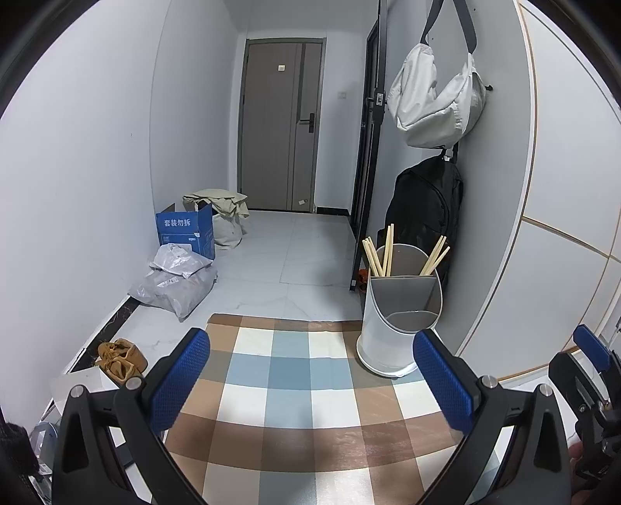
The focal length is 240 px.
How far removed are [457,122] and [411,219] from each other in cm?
25.7

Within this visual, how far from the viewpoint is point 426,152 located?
667 millimetres

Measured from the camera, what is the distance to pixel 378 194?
118.3 cm

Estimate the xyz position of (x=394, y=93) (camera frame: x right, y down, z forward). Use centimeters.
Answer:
(20.0, -40.4, 42.9)

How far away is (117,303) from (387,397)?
1.059m

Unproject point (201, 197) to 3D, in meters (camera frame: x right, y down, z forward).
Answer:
(-0.682, -0.429, 1.357)

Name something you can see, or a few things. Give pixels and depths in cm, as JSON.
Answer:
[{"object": "white bag", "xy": [435, 104], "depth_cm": 34.3}, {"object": "blue box", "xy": [186, 230], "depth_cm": 110.2}, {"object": "checked cloth", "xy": [303, 392], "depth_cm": 29.1}, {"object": "black backpack", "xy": [427, 217], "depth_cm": 48.1}]

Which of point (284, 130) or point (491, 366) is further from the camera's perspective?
point (284, 130)

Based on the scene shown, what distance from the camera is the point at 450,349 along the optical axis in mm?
507

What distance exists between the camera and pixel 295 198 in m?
2.312

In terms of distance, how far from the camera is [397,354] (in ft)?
0.956

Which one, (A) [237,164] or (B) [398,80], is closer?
(B) [398,80]

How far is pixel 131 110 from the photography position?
668mm

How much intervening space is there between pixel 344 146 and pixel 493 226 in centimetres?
197.7

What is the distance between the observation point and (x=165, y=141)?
1.011 m

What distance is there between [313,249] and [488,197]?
125.1cm

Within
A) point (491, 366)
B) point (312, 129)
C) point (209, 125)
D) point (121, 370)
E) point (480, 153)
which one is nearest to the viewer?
point (480, 153)

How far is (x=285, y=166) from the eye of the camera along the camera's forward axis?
216.6cm
